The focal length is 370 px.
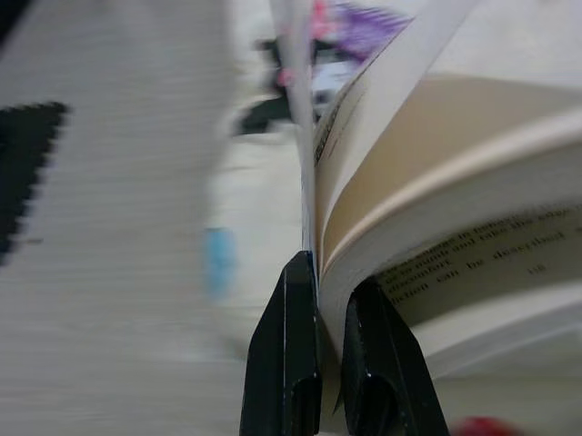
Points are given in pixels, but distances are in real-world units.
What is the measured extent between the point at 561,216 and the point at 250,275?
30.1 centimetres

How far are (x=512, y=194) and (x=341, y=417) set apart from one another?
5.6cm

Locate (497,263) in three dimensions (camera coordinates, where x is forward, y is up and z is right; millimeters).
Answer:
(101, -13, 56)

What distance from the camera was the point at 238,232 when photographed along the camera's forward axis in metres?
0.42

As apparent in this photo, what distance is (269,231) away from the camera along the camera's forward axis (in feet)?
1.24

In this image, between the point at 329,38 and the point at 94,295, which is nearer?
the point at 329,38

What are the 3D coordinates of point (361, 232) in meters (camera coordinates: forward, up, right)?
(0.068, -0.003, 0.013)

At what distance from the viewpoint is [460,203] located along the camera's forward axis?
0.06 meters

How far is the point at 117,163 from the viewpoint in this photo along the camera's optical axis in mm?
861

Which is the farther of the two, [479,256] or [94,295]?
[94,295]

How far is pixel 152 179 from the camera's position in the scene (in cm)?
81.8

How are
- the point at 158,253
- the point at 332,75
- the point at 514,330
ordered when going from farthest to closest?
the point at 158,253 → the point at 332,75 → the point at 514,330

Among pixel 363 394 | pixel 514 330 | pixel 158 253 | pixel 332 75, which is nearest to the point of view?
pixel 363 394

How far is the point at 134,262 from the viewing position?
2.632ft

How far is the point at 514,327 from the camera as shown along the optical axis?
0.10m

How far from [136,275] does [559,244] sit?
0.80m

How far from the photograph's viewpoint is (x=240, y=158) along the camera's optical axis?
0.50 meters

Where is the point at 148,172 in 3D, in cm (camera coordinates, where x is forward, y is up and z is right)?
(82.5, 9.5, -31.4)

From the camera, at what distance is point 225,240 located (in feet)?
1.45

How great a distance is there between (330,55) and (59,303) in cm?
80.0

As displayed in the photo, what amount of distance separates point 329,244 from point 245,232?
0.34m

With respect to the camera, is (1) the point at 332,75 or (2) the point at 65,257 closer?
(1) the point at 332,75
